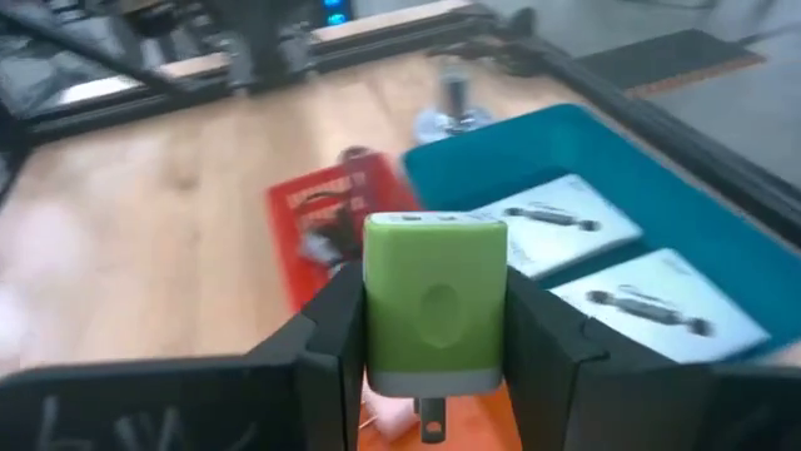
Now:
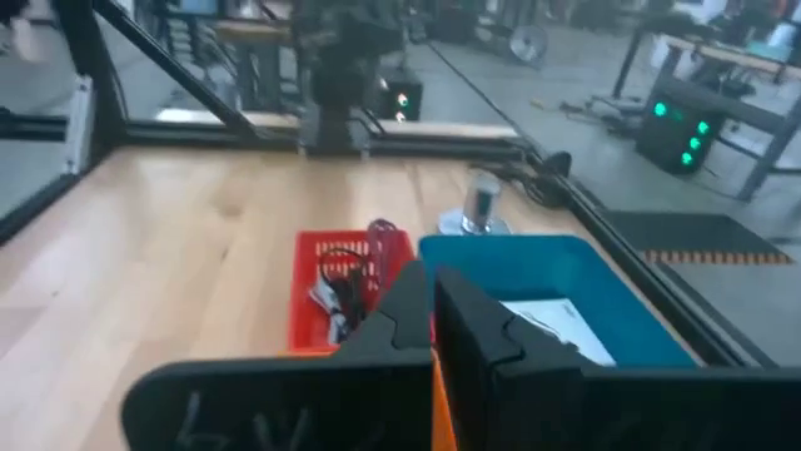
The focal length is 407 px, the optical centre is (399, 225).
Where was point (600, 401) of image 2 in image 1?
on the gripper
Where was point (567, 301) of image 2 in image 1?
[573, 176]
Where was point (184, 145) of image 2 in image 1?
[107, 125]
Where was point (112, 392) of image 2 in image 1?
hidden
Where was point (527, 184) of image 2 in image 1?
[498, 58]
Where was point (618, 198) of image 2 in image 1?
[585, 42]
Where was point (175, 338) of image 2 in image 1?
[176, 342]
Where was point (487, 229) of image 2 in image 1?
[469, 121]
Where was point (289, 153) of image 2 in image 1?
[227, 98]
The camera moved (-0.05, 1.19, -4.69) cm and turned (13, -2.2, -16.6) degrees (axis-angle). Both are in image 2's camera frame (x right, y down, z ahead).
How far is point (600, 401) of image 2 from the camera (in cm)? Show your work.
Match in image 1: it moves with the camera, so can't triangulate
Estimated depth ≈ 3.9 cm
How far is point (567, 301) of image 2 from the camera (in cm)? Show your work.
Match in image 1: (573, 176)
Lens distortion: small
Without the rotation = (573, 176) rotated by (-13, 2.2, 16.6) degrees = (587, 323)
Shift in y = 323 − 301 = 22 px
Pixels from centre = 323 − 225 = 98 px
Depth = (focal length × move down − pixels from centre × move ahead) ÷ shift = (407 × 1.19 − 98 × (-4.69)) ÷ 22 = (484.33 − (-459.62)) ÷ 22 = 943.95 ÷ 22 = 42.9 cm
